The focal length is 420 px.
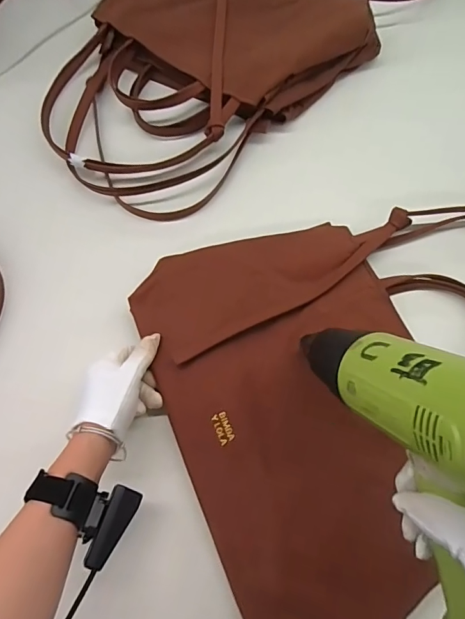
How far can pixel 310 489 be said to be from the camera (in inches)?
16.72

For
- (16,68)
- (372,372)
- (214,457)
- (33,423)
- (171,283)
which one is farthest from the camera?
(16,68)

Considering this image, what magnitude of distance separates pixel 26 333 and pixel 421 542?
51.5cm

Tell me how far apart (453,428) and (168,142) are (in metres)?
0.57

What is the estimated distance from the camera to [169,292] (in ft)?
1.62

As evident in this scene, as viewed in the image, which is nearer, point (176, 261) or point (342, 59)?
point (176, 261)

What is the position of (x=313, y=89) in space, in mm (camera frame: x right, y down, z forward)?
(124, -336, 612)

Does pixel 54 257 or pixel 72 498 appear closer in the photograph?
pixel 72 498

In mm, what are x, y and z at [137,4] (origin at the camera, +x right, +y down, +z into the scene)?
(-156, -500, 649)

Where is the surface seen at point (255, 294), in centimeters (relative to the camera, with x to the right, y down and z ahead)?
(2.8, -1.9, 50.1)

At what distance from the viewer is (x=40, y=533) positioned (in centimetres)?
34.8

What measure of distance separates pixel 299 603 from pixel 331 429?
15.3 centimetres

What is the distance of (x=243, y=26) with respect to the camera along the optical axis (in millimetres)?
638

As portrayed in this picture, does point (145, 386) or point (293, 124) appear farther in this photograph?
point (293, 124)

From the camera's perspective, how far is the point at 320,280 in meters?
0.51

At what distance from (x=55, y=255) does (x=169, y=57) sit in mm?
356

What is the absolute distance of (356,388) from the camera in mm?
309

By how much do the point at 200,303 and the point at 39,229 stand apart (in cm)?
27.2

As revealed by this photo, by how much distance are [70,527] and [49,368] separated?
0.920 ft

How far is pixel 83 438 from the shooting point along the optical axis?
1.326 ft

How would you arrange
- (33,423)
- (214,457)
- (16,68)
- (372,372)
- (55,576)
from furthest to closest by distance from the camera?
(16,68) → (33,423) → (214,457) → (55,576) → (372,372)

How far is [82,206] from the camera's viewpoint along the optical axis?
0.61m

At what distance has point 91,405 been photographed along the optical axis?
423mm
